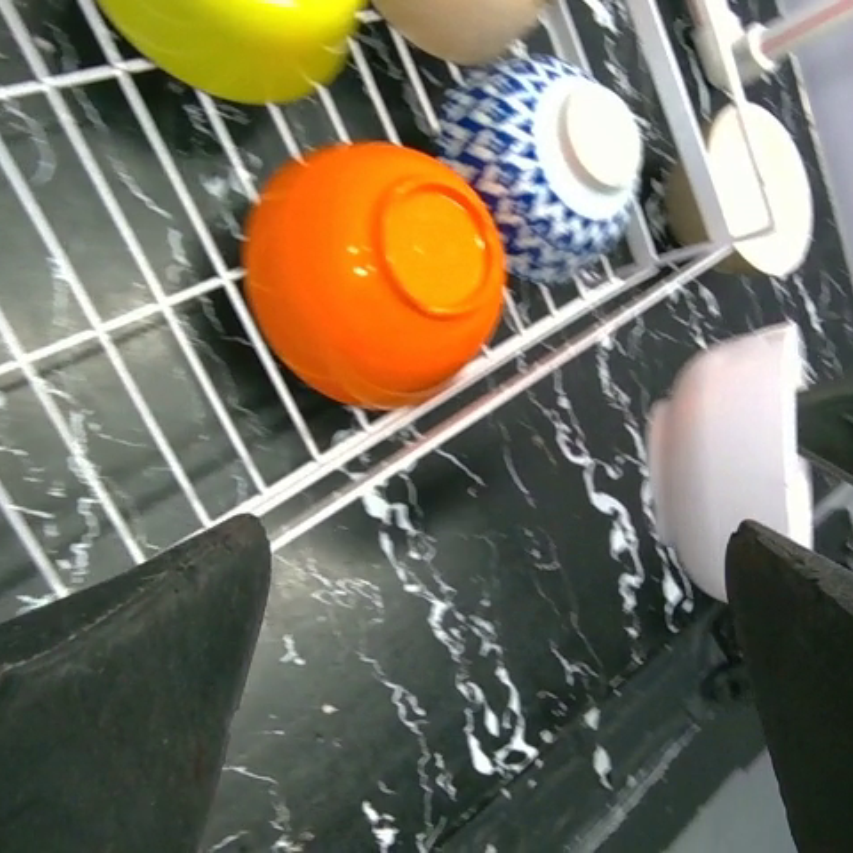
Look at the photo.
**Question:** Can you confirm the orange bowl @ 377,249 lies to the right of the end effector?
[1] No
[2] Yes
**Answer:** [1]

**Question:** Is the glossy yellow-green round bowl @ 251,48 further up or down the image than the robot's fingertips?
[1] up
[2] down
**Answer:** [1]

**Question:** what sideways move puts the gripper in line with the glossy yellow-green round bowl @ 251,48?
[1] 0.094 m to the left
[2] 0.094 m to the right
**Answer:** [1]

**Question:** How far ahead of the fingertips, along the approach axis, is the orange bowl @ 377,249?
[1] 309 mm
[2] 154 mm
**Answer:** [2]

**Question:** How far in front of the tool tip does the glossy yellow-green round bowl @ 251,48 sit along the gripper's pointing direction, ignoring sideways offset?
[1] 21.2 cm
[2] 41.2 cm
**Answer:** [1]

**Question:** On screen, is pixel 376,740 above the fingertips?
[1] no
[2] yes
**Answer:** [1]

